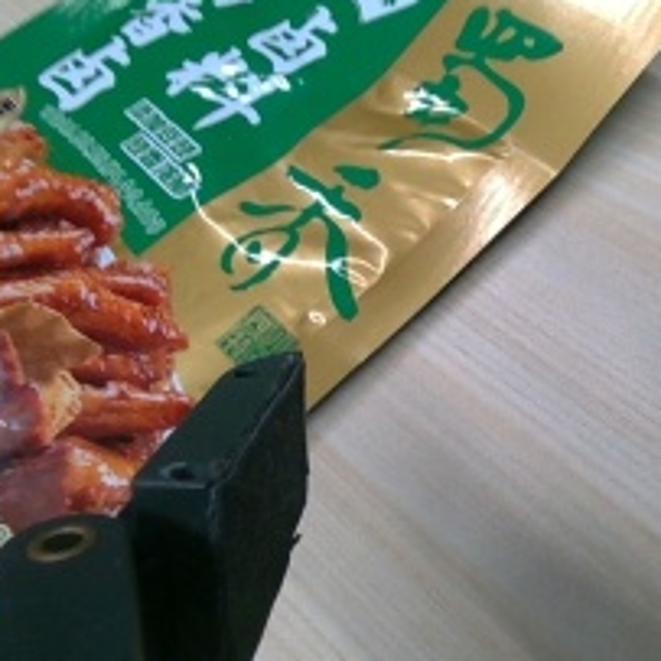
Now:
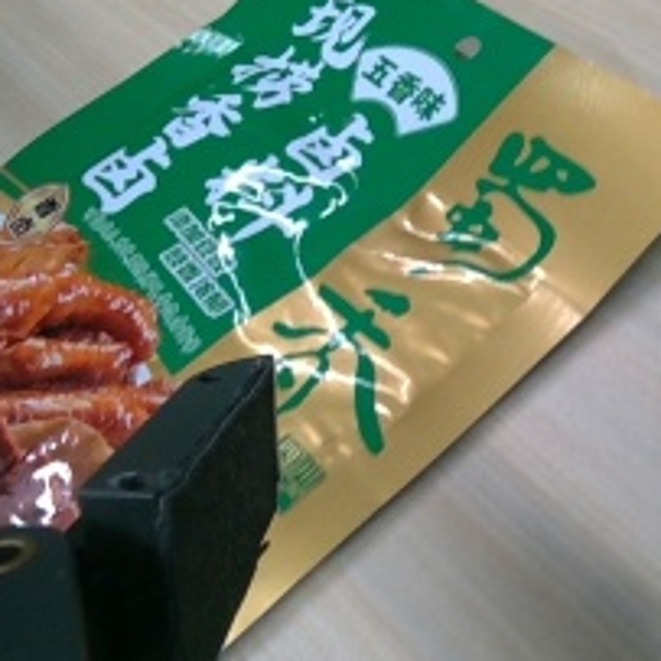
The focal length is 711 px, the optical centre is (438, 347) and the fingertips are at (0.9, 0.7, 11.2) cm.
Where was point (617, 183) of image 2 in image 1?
[583, 44]
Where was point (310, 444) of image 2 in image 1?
[283, 315]
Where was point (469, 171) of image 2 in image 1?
[435, 48]
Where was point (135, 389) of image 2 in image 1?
[98, 270]
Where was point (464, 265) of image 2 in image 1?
[433, 137]
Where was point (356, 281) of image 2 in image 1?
[324, 160]
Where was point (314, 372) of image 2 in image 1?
[283, 247]
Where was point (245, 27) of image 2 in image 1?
out of view
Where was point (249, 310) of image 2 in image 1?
[214, 192]
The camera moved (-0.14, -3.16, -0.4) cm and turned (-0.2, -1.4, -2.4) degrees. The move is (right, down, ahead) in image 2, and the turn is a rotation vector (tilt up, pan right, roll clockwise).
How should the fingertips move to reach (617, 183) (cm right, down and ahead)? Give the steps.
Same point in image 1: (583, 44)
Lens distortion: small
Without the rotation = (583, 44) rotated by (0.2, 1.4, 2.4) degrees = (614, 46)
Shift in y = 46 - 183 = -137 px
Pixels from centre = 46 - 347 = -301 px
Depth = (focal length * move down - pixels from centre * move ahead) / shift = (711 * (-3.16) - (-301) * (-0.4)) / (-137) = (-2246.76 - 120.4) / (-137) = -2367.16 / (-137) = 17.3 cm
Right of the camera = (x - centre x) * depth / focal length = (617 - 438) * 17.3 / 711 = 4.4 cm
Down from the camera = (y - centre y) * depth / focal length = (183 - 347) * 17.3 / 711 = -4.0 cm
Offset = (right, down, depth) - fingertips = (4.4, -4.0, 17.3) - (0.9, 0.7, 11.2) = (3.5, -4.7, 6.1) cm
Would the fingertips close on that exact spot? no
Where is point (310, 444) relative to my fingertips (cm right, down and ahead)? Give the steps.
Same point in image 1: (283, 315)
Lens distortion: small
Without the rotation = (283, 315) rotated by (0.2, 1.4, 2.4) degrees = (303, 307)
Shift in y = 307 - 444 = -137 px
Pixels from centre = 307 - 347 = -40 px
Depth = (focal length * move down - pixels from centre * move ahead) / shift = (711 * (-3.16) - (-40) * (-0.4)) / (-137) = (-2246.76 - 16) / (-137) = -2262.76 / (-137) = 16.5 cm
Right of the camera = (x - centre x) * depth / focal length = (310 - 438) * 16.5 / 711 = -3.0 cm
Down from the camera = (y - centre y) * depth / focal length = (444 - 347) * 16.5 / 711 = 2.3 cm
Offset = (right, down, depth) - fingertips = (-3.0, 2.3, 16.5) - (0.9, 0.7, 11.2) = (-3.9, 1.6, 5.3) cm
Would the fingertips close on that exact spot? no
